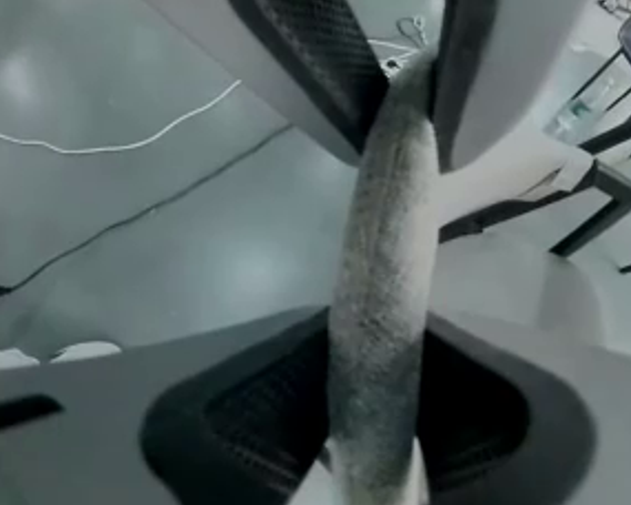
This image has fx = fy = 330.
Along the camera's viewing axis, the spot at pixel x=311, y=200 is 0.946 m out.
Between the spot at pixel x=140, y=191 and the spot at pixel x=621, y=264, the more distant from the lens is the spot at pixel x=621, y=264.
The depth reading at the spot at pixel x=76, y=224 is 0.815 m.
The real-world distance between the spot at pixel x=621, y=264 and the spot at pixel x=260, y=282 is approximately 1.413 m.
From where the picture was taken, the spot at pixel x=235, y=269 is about 0.865 m away.
